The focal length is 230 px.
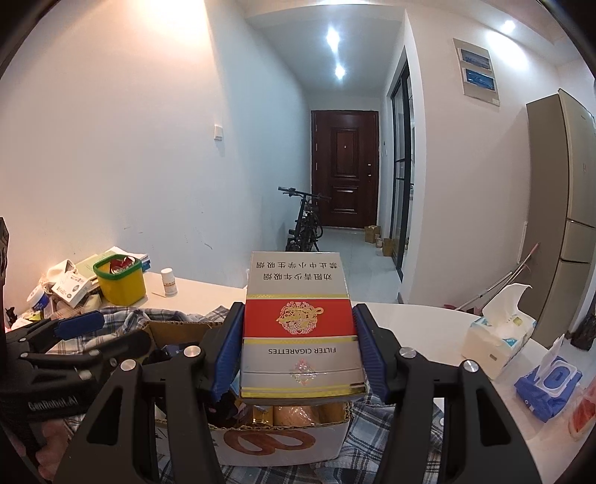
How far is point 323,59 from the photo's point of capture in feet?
6.645

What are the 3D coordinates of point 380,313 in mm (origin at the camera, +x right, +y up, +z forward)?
(165, -128, 418)

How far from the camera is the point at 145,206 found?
785mm

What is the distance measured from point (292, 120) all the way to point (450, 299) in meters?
2.644

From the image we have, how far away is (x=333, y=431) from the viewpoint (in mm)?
123

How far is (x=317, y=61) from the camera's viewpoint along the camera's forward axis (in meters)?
2.109

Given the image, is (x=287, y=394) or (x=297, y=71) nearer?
(x=287, y=394)

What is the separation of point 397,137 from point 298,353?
9.902ft

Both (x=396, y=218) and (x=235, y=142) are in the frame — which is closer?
(x=235, y=142)

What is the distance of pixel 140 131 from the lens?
2.215 feet

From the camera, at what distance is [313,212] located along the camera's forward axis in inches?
96.06

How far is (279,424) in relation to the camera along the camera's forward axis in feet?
0.610

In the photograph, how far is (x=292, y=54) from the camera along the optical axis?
190.3 cm

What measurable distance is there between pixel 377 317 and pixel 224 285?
1.242 metres

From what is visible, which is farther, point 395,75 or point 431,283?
point 395,75

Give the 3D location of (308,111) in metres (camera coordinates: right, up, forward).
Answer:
(0.194, 2.350, 3.434)

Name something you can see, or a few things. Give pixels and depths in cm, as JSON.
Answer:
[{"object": "carton", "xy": [298, 328], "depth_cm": 10.3}]

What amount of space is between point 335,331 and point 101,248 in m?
0.861
